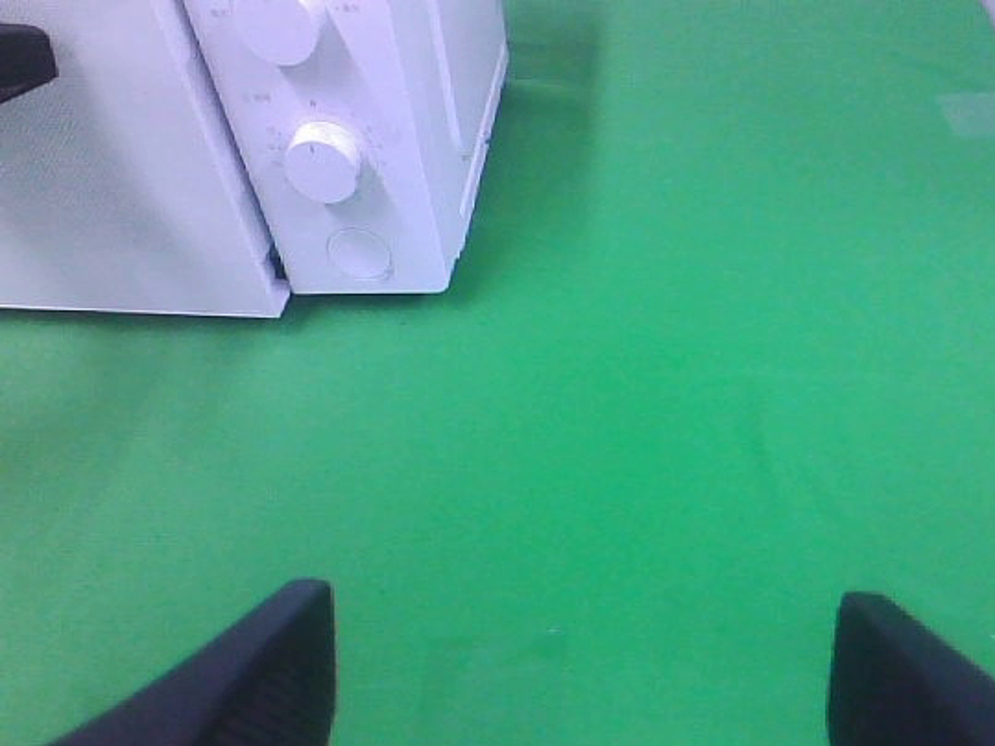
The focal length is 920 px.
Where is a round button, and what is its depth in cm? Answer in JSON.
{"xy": [281, 32], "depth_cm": 40.4}
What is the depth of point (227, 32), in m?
0.41
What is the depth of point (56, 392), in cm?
51.4
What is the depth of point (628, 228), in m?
0.58
